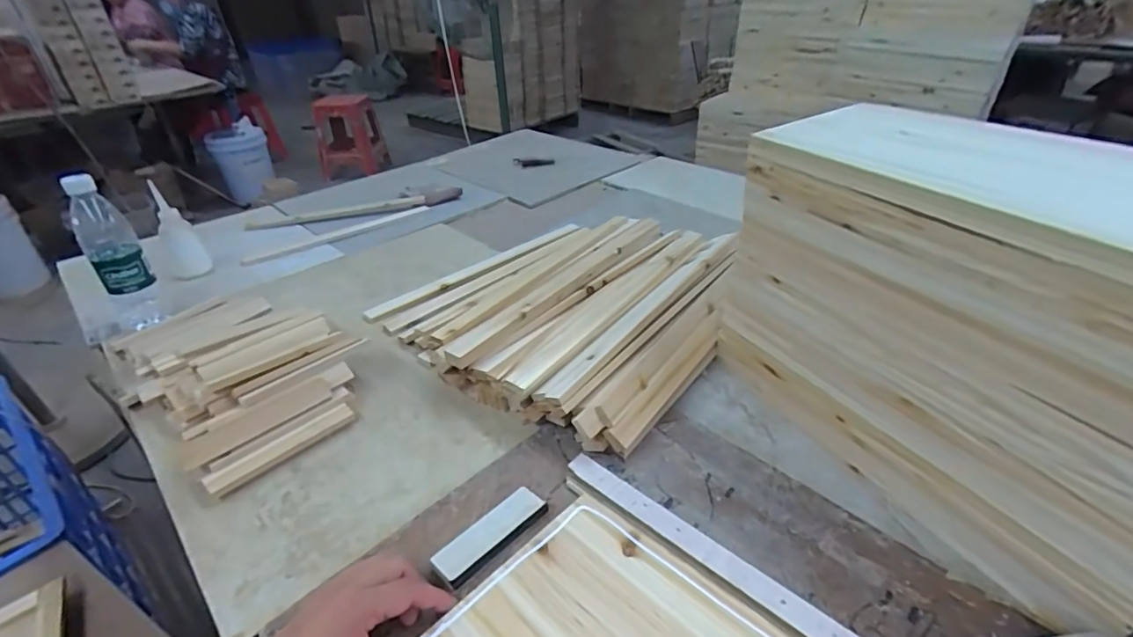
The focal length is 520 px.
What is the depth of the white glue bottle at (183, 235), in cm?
92.3
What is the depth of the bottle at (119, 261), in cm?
76.4
